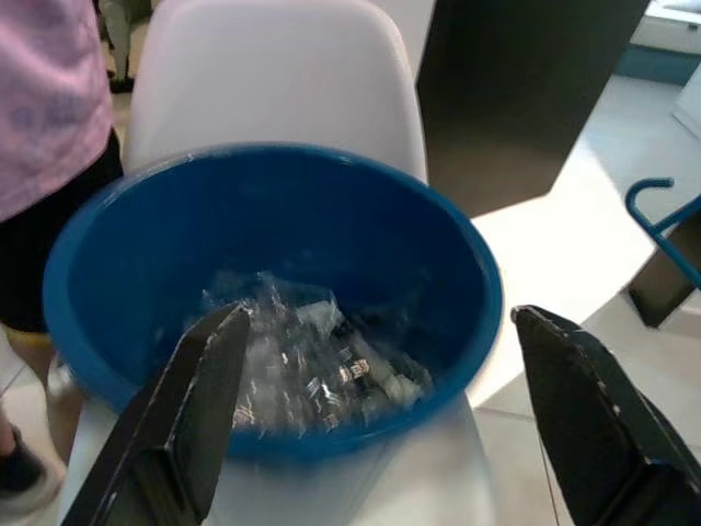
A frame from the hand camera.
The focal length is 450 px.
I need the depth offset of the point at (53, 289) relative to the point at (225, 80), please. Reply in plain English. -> Close to -0.197 metres.
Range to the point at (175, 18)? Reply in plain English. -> Estimated at 0.423 metres.
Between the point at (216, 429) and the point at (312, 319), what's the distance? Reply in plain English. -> About 0.354 metres, straight-line.
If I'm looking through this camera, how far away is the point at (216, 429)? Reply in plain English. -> That's 0.085 metres.
